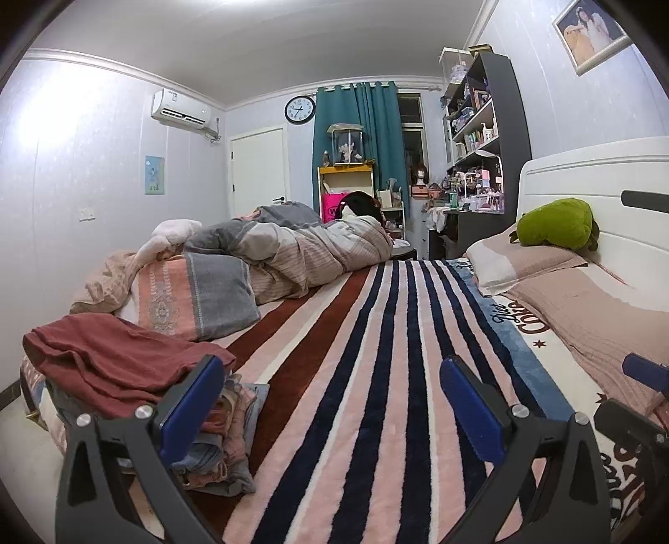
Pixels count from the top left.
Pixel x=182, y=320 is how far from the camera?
0.551 m
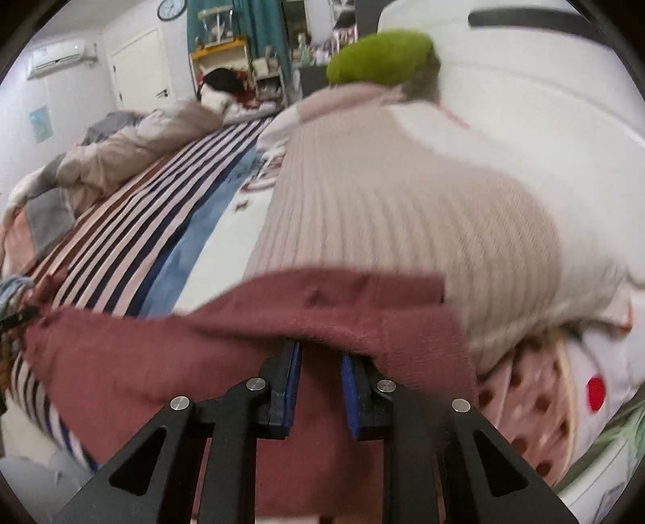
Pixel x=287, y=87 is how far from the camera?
2.138 m
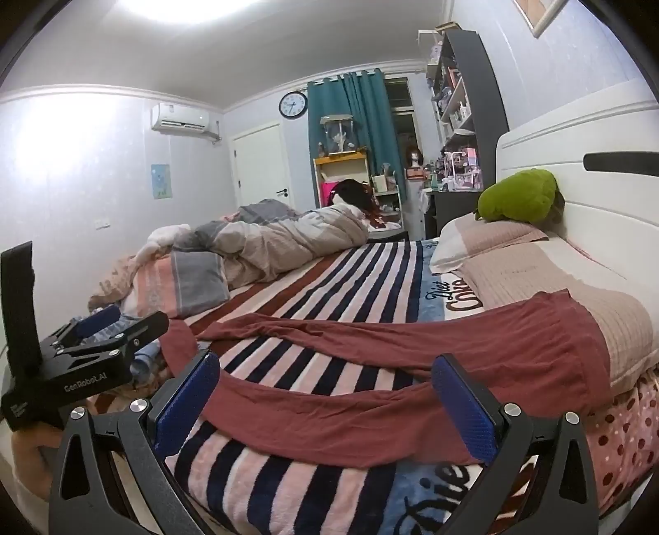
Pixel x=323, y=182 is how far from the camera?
2.958 m
